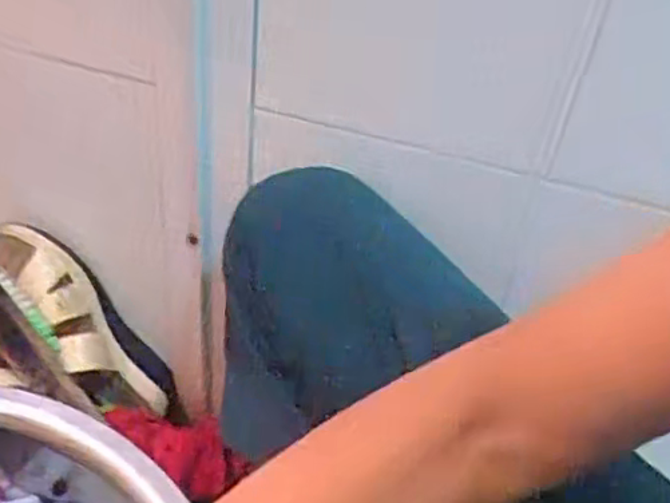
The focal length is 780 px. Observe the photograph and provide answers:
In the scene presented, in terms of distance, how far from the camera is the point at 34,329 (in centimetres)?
65.7

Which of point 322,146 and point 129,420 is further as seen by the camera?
point 129,420

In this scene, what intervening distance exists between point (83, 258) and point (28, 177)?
9.6 cm

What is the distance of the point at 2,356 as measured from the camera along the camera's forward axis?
2.174 ft

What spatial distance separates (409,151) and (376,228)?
0.062 metres

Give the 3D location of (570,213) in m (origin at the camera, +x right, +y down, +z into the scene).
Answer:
(0.162, -0.026, 0.540)

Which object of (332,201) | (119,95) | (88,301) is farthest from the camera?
(88,301)

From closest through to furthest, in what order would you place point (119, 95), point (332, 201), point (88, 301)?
point (332, 201) → point (119, 95) → point (88, 301)

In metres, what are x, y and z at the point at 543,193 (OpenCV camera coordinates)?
(0.141, -0.039, 0.532)

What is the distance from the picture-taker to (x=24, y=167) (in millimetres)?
684

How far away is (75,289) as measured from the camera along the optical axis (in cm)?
70.1

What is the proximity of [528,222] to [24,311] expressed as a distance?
1.370 feet

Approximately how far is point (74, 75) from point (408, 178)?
0.865 feet

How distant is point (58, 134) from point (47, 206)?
94 mm

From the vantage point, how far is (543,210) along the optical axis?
0.541 metres

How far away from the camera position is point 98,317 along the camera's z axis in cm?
71.5

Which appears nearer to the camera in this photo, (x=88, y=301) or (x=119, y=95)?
(x=119, y=95)

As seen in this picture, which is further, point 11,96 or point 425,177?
point 11,96

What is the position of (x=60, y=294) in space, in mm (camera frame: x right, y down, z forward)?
(-242, 38, 685)

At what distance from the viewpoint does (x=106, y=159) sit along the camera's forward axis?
0.654 m

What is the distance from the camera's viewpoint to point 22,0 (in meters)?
0.550

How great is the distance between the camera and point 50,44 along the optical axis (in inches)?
22.45

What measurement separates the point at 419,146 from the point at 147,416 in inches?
15.75
